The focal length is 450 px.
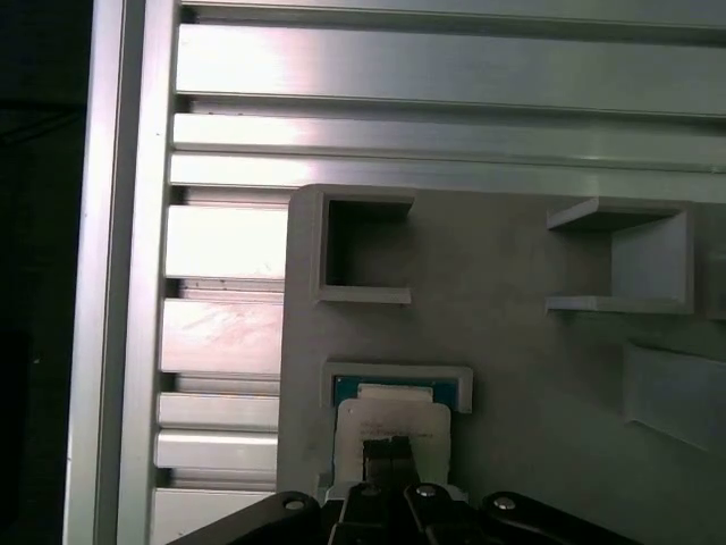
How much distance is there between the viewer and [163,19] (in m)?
0.19

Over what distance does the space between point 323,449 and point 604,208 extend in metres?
0.14

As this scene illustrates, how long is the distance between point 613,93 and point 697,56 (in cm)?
4.1

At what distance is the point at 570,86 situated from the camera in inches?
7.69

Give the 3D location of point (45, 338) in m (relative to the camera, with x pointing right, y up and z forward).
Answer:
(-0.719, -0.141, 1.018)

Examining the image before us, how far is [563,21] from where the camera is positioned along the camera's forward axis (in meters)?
0.20

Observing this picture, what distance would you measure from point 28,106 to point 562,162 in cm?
124.9

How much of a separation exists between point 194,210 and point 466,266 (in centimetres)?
11.8

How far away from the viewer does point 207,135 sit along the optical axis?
0.20m

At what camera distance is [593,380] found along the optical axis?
0.18m

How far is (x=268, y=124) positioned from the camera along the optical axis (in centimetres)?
19.5

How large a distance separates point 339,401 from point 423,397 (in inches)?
1.25

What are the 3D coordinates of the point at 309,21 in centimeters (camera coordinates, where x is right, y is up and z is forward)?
(-2.3, 11.3, 19.7)

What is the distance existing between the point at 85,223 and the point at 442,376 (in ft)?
0.53

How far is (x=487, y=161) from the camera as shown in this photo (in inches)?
7.67

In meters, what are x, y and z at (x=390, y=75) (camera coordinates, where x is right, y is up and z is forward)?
(0.013, 0.087, 0.195)

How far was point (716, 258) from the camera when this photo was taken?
18.6 centimetres

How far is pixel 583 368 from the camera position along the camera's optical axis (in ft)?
0.61
